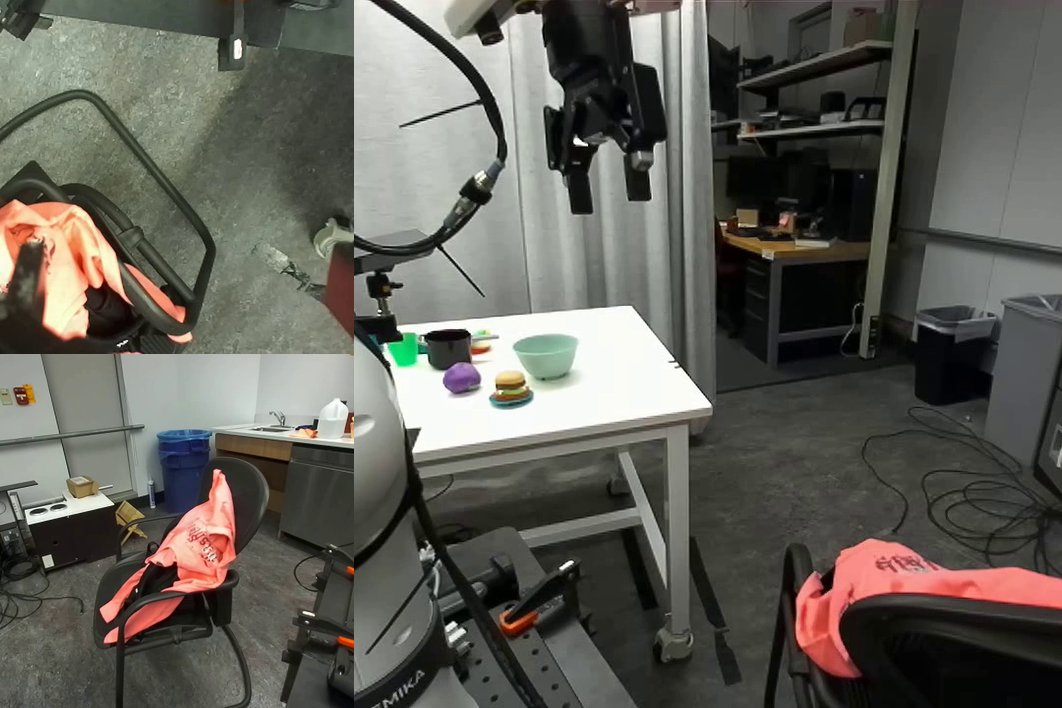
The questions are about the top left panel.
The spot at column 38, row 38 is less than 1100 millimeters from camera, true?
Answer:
no
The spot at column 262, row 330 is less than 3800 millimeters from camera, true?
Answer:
yes
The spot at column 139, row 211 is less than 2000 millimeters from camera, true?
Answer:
yes
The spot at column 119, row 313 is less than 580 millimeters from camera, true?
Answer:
no
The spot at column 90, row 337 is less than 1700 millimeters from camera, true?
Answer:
yes
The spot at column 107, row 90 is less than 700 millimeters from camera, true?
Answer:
no
